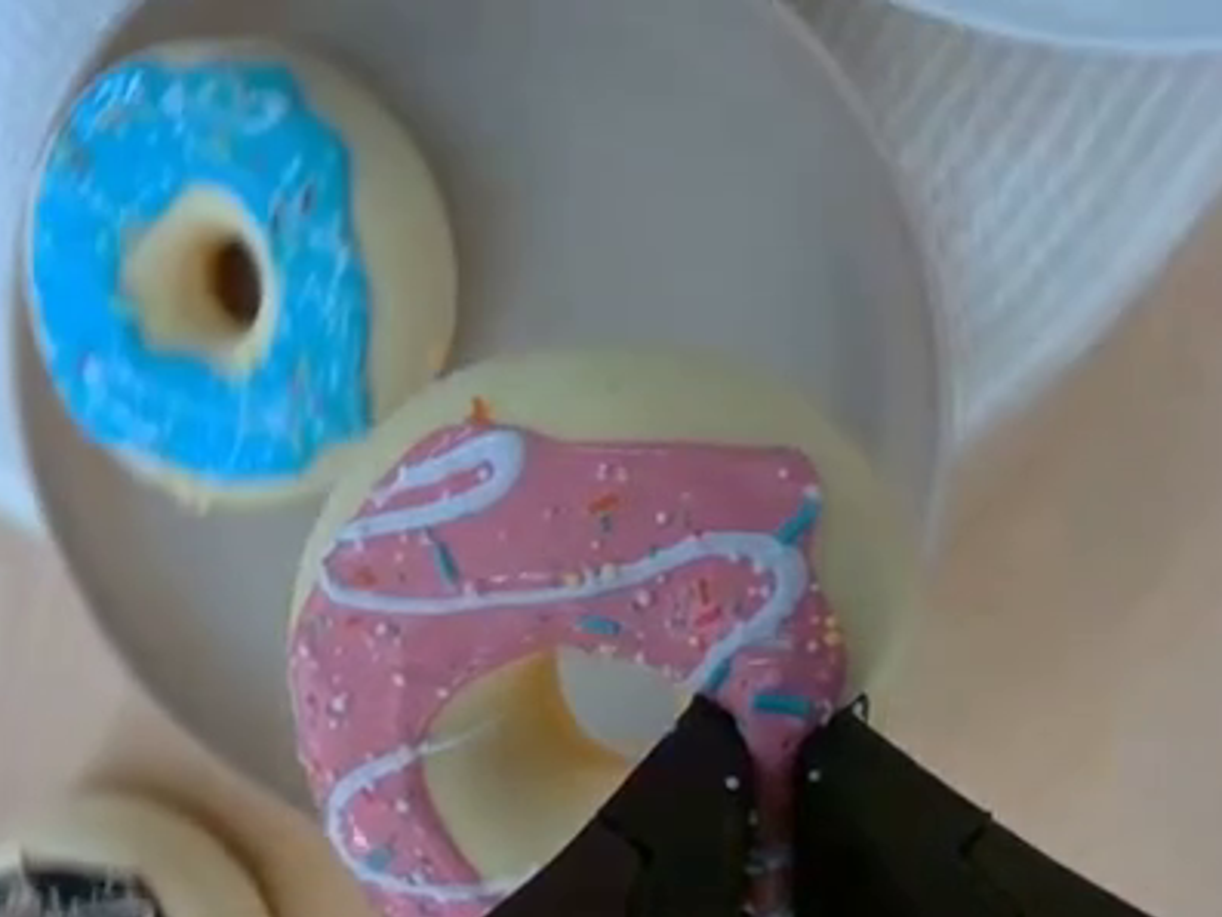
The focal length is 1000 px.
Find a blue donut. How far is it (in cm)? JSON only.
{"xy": [176, 124], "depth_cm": 17.1}
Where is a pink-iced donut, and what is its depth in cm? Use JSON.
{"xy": [540, 527], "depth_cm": 9.7}
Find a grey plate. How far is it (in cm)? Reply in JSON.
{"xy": [675, 204], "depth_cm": 18.3}
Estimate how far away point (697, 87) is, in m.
0.174
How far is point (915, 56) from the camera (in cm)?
17.0
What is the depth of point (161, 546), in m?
0.222
